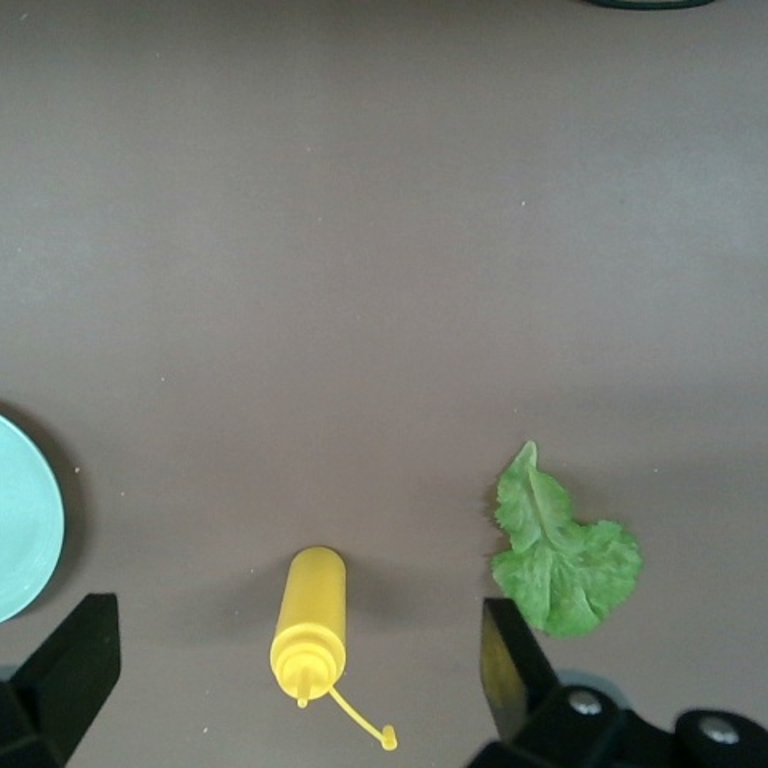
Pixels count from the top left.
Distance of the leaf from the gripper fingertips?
Approx. 41.0cm
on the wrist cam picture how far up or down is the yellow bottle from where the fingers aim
Down 12.3cm
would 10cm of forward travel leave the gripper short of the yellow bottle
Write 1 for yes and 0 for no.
1
